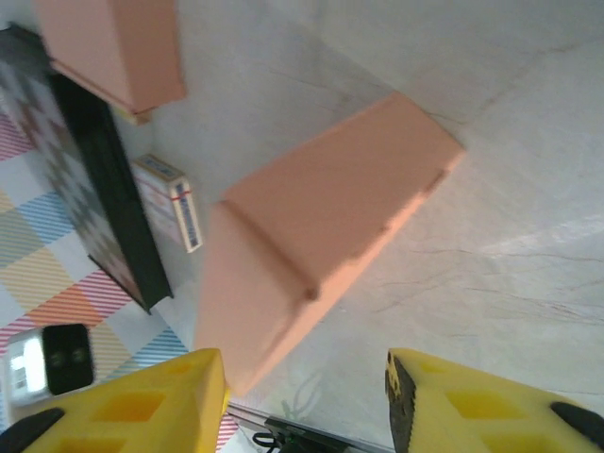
Work out where to send the fingers, relative to themselves, to reach the box at pixel <321, 227>. Answer in inches. Return JSON. Count left and up and forward as positive. Answer: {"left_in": -0.2, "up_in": 0.9, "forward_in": 1.2}
